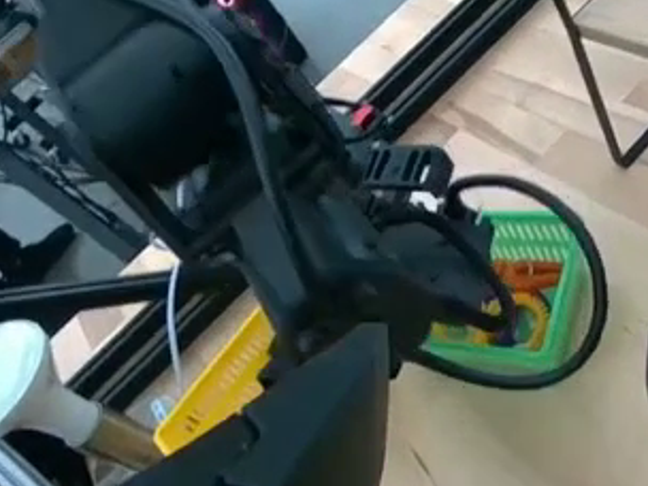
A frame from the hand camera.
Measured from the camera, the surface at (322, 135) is 12.0 in away.
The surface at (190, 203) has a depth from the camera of 11.6 in.
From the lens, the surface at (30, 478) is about 25.0 in away.
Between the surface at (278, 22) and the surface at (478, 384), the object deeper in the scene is the surface at (278, 22).
